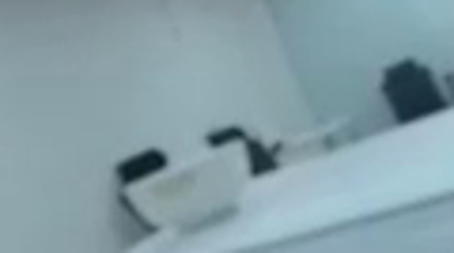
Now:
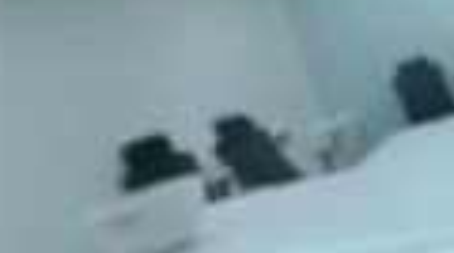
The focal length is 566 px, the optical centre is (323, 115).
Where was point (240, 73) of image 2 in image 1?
[229, 87]
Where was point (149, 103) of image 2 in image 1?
[140, 121]
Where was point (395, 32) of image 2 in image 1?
[381, 37]
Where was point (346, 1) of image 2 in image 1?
[330, 10]
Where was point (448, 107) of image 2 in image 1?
[438, 104]
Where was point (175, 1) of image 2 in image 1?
[161, 18]
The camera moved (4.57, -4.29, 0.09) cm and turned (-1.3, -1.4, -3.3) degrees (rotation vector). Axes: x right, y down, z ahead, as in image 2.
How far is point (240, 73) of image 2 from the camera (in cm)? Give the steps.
Same point in image 1: (229, 87)
Lens distortion: small
Corrected for the turn = (229, 87) rotated by (1.3, 1.4, 3.3) degrees = (245, 69)
Disparity in x = 245 - 240 = 5 px, too small to triangulate
Estimated depth ≈ 532.9 cm
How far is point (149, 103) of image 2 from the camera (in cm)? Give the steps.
Same point in image 1: (140, 121)
Lens distortion: small
Corrected for the turn = (140, 121) rotated by (1.3, 1.4, 3.3) degrees = (155, 98)
Disparity in x = 155 - 149 = 6 px, too small to triangulate
Estimated depth ≈ 429.4 cm
